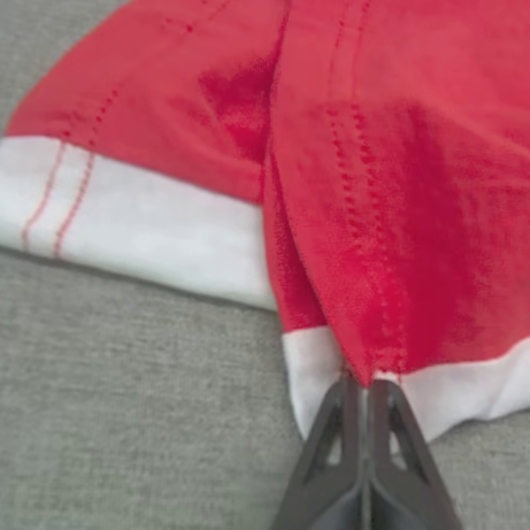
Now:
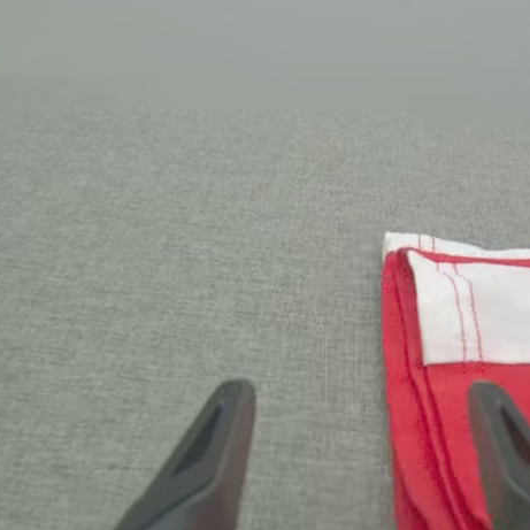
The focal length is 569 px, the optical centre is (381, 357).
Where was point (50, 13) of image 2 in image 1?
out of view
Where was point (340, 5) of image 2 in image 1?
out of view
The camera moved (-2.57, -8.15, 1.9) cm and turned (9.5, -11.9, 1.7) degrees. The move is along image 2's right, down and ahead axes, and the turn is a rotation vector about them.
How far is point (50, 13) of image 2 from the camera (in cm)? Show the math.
Same point in image 1: out of view, so can't triangulate
Depth by eye ≈ 58.9 cm
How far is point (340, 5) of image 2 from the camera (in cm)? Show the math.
Same point in image 1: out of view, so can't triangulate
Depth by eye ≈ 56.7 cm
